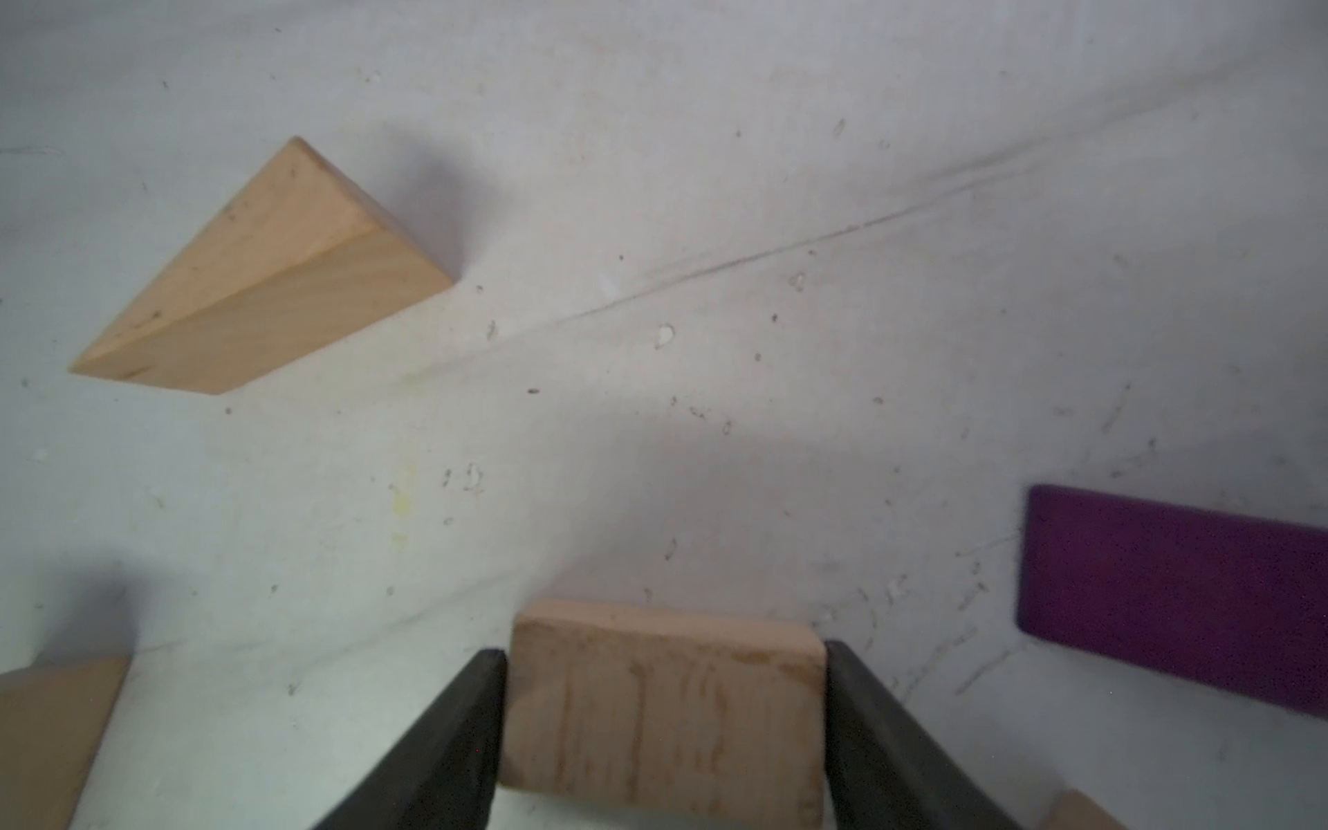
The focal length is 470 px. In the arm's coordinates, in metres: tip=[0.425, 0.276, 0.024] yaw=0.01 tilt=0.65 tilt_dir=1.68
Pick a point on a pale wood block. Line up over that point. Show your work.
Pale wood block: at (662, 720)
Spot straight below the gripper: (659, 673)
Gap right in the picture ≈ 0.002 m
Gap up in the picture ≈ -0.002 m
Picture right, in the arm's axes = (cos(yaw), sin(yaw)) = (cos(0.01), sin(0.01)) = (1.000, 0.010)
Picture up, in the arm's axes = (-sin(yaw), cos(yaw)) = (-0.010, 1.000)
Move = gap right · picture right + gap up · picture up = 0.002 · (1.000, 0.010) + (-0.002) · (-0.010, 1.000) = (0.002, -0.002) m
Target = tip + move = (0.425, 0.276) + (0.002, -0.002) = (0.427, 0.274) m
Length of the move = √(0.002² + (-0.002)²) = 0.003 m
Lined up already (within 0.02 m)? 0.003 < 0.02, so yes
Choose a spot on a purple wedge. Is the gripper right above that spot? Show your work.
Purple wedge: at (1178, 597)
Spot straight below the gripper: (659, 673)
Gap right in the picture ≈ 0.096 m
Gap up in the picture ≈ 0.017 m
Picture right, in the arm's axes = (cos(yaw), sin(yaw)) = (cos(0.01), sin(0.01)) = (1.000, 0.010)
Picture up, in the arm's axes = (-sin(yaw), cos(yaw)) = (-0.010, 1.000)
Move = gap right · picture right + gap up · picture up = 0.096 · (1.000, 0.010) + 0.017 · (-0.010, 1.000) = (0.096, 0.018) m
Target = tip + move = (0.425, 0.276) + (0.096, 0.018) = (0.521, 0.294) m
Length of the move = √(0.096² + 0.018²) = 0.098 m
Lined up (within 0.02 m)? 0.098 ≥ 0.02, so no
